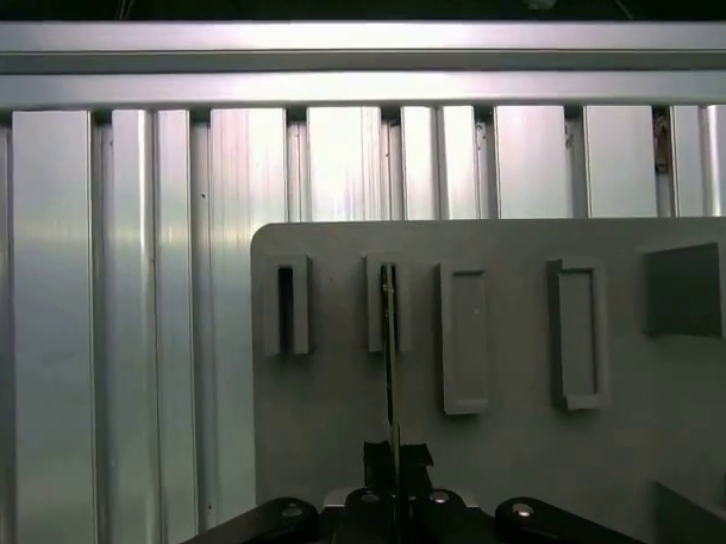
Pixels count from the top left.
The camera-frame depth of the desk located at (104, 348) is 0.190m.
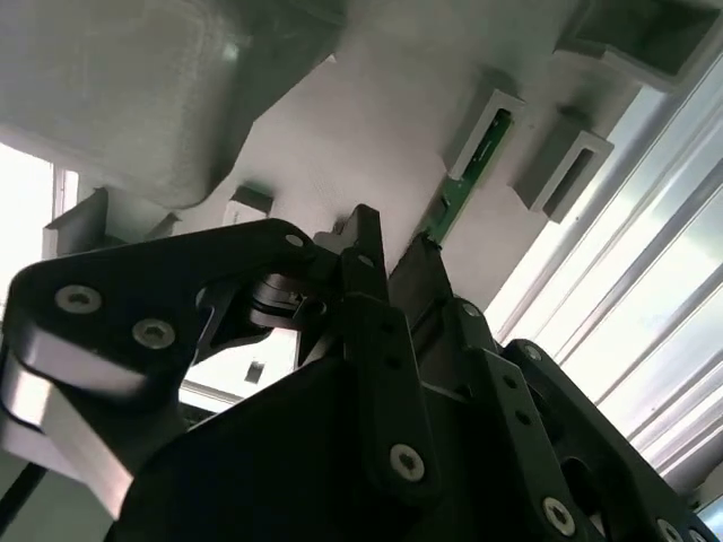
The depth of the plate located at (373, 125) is 0.185m.
